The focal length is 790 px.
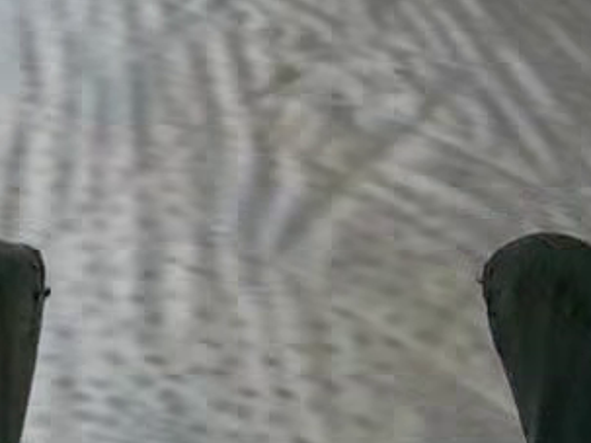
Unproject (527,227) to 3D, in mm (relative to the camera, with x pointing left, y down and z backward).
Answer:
(-143, 3, -512)

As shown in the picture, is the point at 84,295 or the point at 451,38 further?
the point at 451,38

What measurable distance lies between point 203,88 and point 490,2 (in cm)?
33.5

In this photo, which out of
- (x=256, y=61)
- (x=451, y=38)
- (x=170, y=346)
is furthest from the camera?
(x=451, y=38)

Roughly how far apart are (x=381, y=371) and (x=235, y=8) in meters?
0.339

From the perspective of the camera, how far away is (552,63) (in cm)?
68.2

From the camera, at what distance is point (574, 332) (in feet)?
0.282

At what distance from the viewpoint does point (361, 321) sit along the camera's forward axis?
1.374ft

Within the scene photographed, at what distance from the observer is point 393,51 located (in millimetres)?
631

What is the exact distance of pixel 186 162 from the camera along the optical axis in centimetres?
47.3

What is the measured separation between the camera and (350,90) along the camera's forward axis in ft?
1.883

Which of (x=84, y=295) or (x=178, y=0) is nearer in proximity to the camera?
(x=84, y=295)

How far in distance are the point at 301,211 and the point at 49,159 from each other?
0.150m

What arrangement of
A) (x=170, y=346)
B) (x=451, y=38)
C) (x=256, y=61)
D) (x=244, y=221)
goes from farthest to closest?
1. (x=451, y=38)
2. (x=256, y=61)
3. (x=244, y=221)
4. (x=170, y=346)

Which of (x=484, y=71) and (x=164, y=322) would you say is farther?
(x=484, y=71)

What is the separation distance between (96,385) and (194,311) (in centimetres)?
6.6

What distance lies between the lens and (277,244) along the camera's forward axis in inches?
17.45

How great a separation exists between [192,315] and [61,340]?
0.066 metres

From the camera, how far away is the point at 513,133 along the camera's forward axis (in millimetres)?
586

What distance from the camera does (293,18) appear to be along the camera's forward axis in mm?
631

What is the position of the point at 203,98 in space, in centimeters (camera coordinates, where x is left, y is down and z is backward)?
(6.2, -8.2, -52.4)

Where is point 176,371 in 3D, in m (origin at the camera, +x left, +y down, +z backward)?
(0.056, 0.070, -0.366)

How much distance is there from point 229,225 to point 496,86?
0.286m
